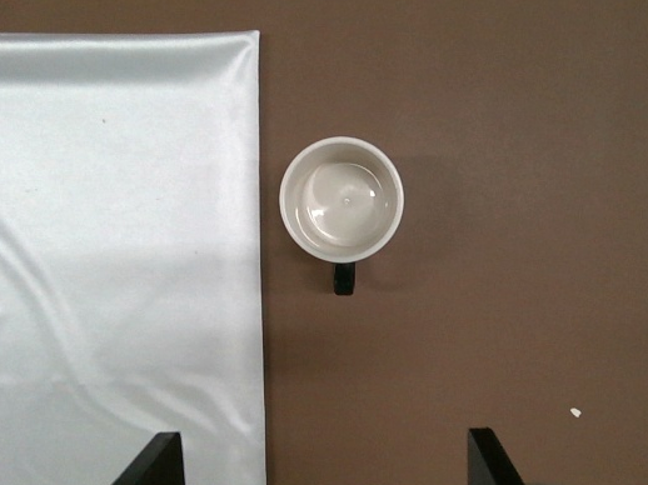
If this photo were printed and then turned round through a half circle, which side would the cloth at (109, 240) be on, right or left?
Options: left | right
right
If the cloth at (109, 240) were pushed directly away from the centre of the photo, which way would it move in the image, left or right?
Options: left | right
left
